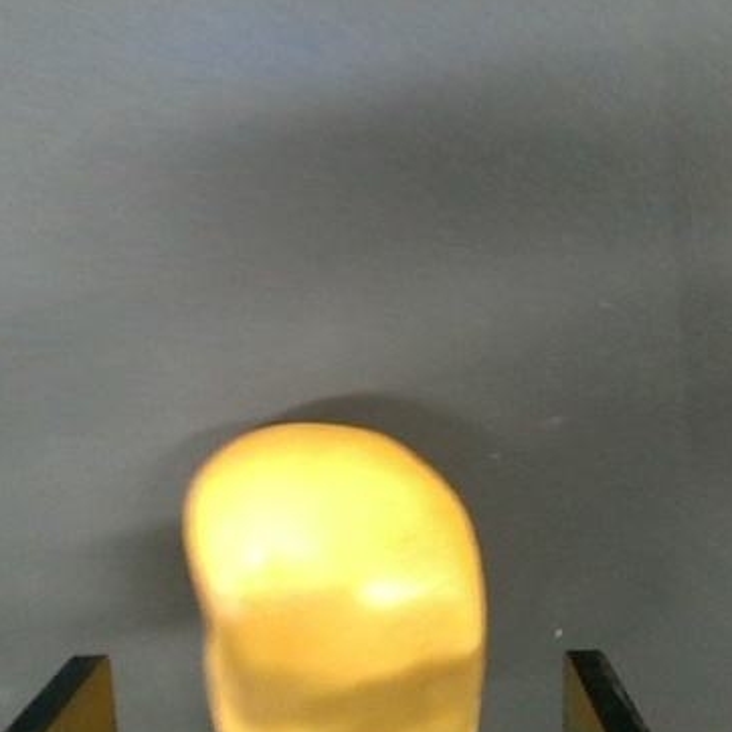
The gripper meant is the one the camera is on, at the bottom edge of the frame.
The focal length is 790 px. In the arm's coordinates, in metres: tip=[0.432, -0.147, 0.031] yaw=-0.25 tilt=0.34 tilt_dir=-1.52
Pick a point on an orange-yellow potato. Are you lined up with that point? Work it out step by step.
Orange-yellow potato: at (334, 623)
Spot straight below the gripper: (341, 705)
Error right in the image: about -0.001 m
Error up in the image: about 0.028 m
Image right, in the arm's axes = (cos(yaw), sin(yaw)) = (cos(-0.25), sin(-0.25)) = (0.969, -0.247)
Image up, in the arm's axes = (-sin(yaw), cos(yaw)) = (0.247, 0.969)
Move = error right * image right + error up * image up = -0.001 * (0.969, -0.247) + 0.028 * (0.247, 0.969) = (0.006, 0.027) m
Target = tip + move = (0.432, -0.147) + (0.006, 0.027) = (0.438, -0.120) m
Distance to move = sqrt(0.006^2 + 0.027^2) = 0.028 m
Lined up (within 0.02 m)? 0.028 >= 0.02, so no
